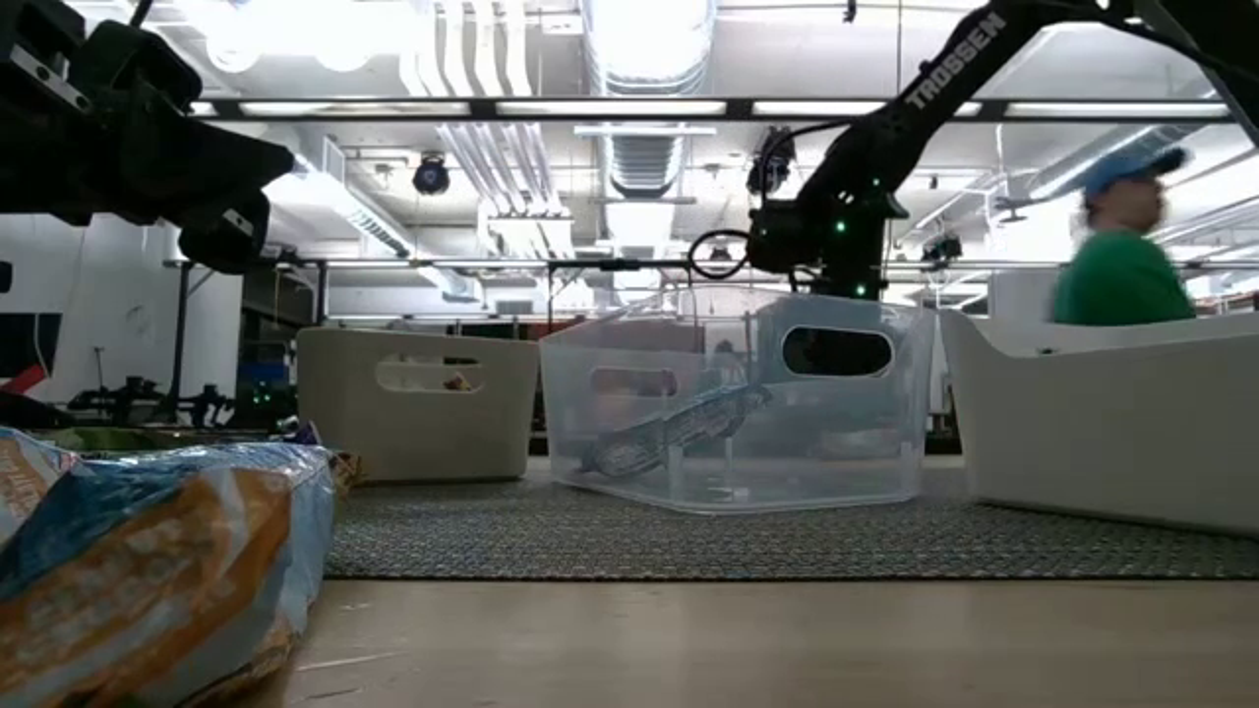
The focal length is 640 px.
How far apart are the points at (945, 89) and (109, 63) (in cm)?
60.2
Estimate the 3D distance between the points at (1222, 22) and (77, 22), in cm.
74.7
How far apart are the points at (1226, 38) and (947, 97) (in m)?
0.179
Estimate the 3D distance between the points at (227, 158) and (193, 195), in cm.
3.6
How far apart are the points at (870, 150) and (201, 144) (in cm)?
51.5
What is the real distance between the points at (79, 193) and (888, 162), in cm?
59.4
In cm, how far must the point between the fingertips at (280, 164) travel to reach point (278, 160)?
0.4
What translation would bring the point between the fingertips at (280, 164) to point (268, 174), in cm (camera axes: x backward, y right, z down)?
0.3, -0.5, 0.6
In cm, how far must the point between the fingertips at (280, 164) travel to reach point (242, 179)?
2.2
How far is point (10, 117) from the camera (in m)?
0.288
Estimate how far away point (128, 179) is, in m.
0.337
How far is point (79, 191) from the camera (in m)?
0.351
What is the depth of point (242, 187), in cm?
36.5
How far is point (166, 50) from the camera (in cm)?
38.7
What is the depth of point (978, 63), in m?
0.540
